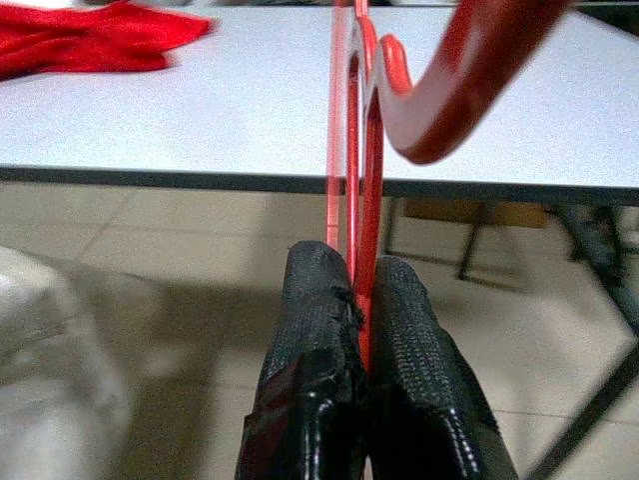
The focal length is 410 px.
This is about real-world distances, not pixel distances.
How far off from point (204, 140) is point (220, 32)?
0.41 meters

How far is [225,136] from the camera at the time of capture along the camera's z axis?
386 millimetres

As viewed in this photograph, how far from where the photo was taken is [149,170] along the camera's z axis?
1.113 feet

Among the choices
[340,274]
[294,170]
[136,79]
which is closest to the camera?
[340,274]

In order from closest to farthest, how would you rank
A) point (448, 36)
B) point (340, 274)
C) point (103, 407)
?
1. point (448, 36)
2. point (340, 274)
3. point (103, 407)

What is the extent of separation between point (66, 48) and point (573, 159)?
593 mm

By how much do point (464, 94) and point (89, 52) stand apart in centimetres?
61.8

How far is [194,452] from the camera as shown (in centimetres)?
82.3

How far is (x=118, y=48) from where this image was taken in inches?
20.99

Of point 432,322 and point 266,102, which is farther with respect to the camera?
point 266,102

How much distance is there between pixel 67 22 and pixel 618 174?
0.68m

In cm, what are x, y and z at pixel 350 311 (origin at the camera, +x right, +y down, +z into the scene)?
(0.6, 1.2, 6.8)

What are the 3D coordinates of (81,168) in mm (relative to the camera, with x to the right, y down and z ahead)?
(-198, -60, 342)

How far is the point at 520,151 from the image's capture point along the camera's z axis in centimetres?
34.9

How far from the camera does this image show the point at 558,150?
1.142 feet

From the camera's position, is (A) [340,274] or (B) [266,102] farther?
(B) [266,102]

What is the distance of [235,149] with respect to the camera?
367 mm

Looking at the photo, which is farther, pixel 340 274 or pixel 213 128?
pixel 213 128

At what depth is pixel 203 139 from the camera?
38.2 centimetres

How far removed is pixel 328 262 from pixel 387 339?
0.02 metres

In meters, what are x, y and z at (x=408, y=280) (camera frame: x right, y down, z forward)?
(0.018, 0.008, 0.078)

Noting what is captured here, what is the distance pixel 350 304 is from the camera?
0.07 m
